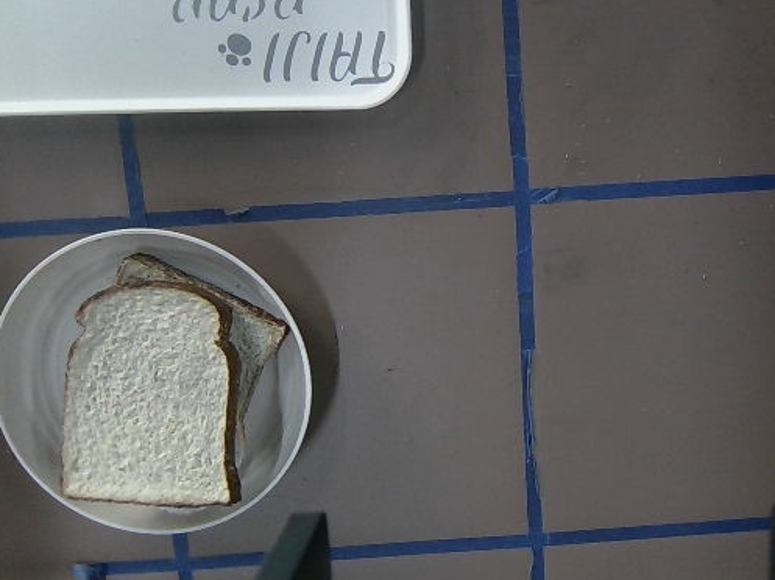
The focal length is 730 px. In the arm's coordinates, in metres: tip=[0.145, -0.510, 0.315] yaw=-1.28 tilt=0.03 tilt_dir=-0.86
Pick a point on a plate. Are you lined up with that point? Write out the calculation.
Plate: at (36, 334)
Spot straight below the gripper: (496, 305)
Gap right in the picture ≈ -0.293 m
Gap up in the picture ≈ -0.008 m
Picture right, in the arm's axes = (cos(yaw), sin(yaw)) = (cos(-1.28), sin(-1.28)) = (0.287, -0.958)
Picture up, in the arm's axes = (-sin(yaw), cos(yaw)) = (0.958, 0.287)
Move = gap right × picture right + gap up × picture up = -0.293 × (0.287, -0.958) + (-0.008) × (0.958, 0.287) = (-0.092, 0.278) m
Target = tip + move = (0.145, -0.510) + (-0.092, 0.278) = (0.053, -0.232) m
Length of the move = √((-0.092)² + 0.278²) = 0.293 m
Lined up (within 0.02 m)? 0.293 ≥ 0.02, so no
